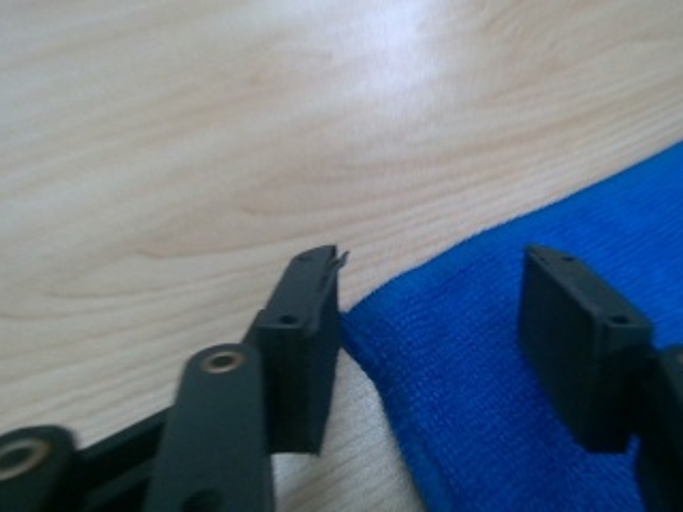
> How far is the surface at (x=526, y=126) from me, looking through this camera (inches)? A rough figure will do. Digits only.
6
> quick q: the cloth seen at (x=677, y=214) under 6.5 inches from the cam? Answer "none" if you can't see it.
yes
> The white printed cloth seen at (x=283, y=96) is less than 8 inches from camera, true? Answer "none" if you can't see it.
none
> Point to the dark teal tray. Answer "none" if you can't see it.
none
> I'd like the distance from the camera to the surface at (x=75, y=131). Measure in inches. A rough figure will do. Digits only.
6
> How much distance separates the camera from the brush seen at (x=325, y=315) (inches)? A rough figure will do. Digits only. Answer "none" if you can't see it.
none
